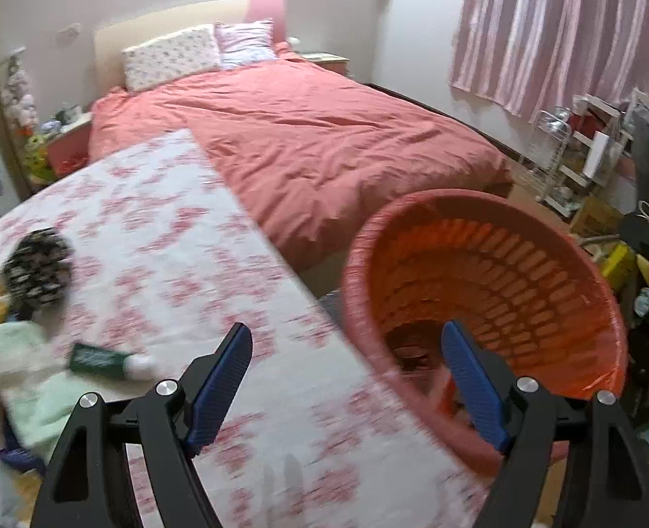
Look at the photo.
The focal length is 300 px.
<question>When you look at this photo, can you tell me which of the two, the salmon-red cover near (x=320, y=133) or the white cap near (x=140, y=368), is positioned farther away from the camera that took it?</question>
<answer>I think the salmon-red cover.</answer>
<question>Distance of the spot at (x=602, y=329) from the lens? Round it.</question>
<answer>About 20 centimeters from the camera.</answer>
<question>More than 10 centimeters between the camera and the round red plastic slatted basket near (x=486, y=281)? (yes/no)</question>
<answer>yes</answer>
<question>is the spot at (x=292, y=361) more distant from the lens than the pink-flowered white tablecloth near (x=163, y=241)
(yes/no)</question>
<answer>no</answer>
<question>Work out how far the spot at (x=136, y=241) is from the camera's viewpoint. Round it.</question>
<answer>Depth: 23 centimeters.</answer>
